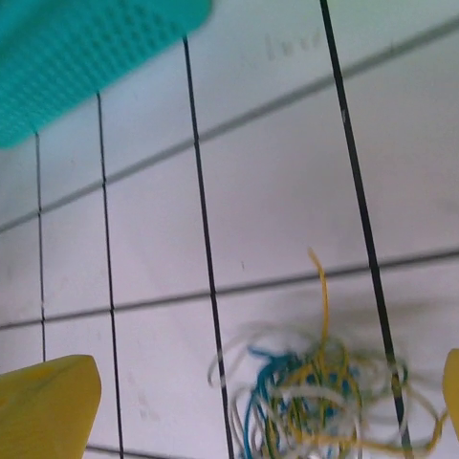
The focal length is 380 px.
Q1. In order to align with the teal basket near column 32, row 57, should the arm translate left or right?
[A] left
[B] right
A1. A

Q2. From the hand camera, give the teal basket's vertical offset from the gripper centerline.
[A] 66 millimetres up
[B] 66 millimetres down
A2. A

